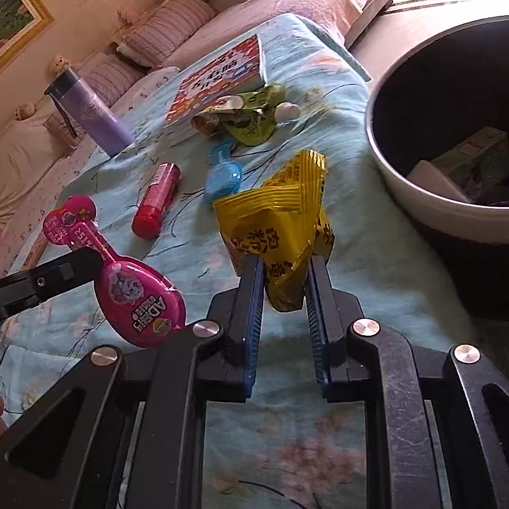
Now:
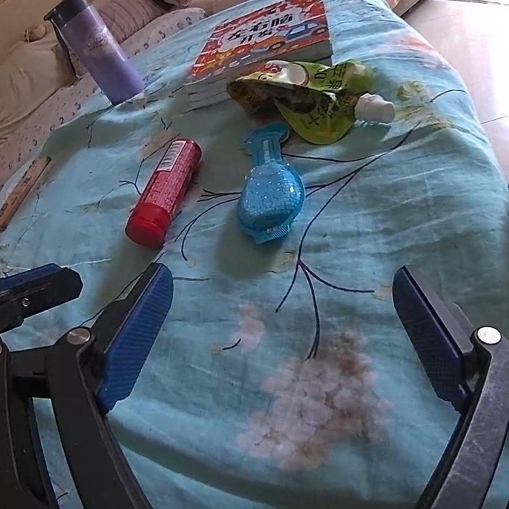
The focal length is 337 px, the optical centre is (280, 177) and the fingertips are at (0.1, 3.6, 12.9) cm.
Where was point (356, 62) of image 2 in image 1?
[276, 84]
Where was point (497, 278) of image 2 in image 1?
[351, 185]
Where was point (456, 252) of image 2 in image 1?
[328, 177]
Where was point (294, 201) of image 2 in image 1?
[235, 179]
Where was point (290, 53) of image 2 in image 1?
[233, 89]
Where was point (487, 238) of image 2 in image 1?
[346, 164]
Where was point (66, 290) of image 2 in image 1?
[85, 268]
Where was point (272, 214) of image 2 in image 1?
[222, 189]
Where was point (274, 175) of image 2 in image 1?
[224, 168]
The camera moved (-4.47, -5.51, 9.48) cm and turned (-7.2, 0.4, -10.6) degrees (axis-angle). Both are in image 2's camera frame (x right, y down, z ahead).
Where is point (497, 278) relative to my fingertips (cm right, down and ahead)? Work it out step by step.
In image 1: (351, 185)
Lens distortion: too large to triangulate
Depth by eye ~ 11.4 cm
Right of the camera ~ 9.0 cm
Down from the camera ~ 4.2 cm
From the fingertips = (right, down, depth) - fingertips = (9.0, 4.2, 11.4) - (0.1, 3.6, 12.9) = (8.9, 0.6, -1.5) cm
Is that point where the fingertips would close? no
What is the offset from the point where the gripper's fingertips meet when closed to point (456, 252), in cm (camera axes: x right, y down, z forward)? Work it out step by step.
In image 1: (328, 177)
Lens distortion: too large to triangulate
Depth by eye ~ 13.4 cm
Right of the camera ~ 7.9 cm
Down from the camera ~ 3.4 cm
From the fingertips = (right, down, depth) - fingertips = (7.9, 3.4, 13.4) - (0.1, 3.6, 12.9) = (7.8, -0.2, 0.5) cm
Is that point where the fingertips would close? no
